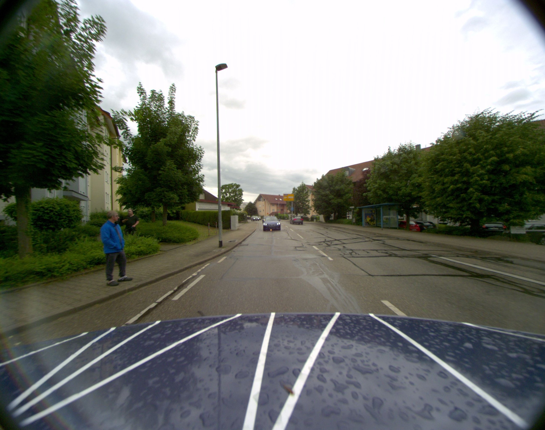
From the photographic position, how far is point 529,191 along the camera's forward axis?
9921 mm

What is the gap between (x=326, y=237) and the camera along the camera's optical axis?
1531 cm

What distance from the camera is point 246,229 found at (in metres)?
22.7

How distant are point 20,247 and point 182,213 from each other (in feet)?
108

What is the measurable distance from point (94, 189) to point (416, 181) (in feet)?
114

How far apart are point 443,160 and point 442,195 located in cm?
223

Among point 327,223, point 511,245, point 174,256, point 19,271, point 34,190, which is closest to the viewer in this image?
point 19,271

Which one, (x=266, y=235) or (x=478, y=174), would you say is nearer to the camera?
(x=478, y=174)

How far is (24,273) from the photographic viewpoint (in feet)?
14.2

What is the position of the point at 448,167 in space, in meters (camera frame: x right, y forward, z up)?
(10.56, 11.57, 3.03)

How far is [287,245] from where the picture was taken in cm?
1174

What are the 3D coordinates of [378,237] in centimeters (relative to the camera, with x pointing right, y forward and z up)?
(852, 1556, -162)

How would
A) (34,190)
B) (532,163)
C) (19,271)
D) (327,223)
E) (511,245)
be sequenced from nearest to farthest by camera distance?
(19,271), (34,190), (532,163), (511,245), (327,223)

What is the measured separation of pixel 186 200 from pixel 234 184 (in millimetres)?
43508

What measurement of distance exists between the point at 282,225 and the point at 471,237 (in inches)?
985

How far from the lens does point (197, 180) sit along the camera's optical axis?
11453mm

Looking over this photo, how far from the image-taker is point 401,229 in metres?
21.8

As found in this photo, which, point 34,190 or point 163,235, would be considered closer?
point 34,190

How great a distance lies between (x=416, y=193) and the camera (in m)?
19.0

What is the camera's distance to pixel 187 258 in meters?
7.57

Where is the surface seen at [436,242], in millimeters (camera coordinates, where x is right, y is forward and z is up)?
(10132, 11878, -1576)

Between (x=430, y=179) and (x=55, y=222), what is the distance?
19.5 m

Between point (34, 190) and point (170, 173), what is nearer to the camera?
point (34, 190)
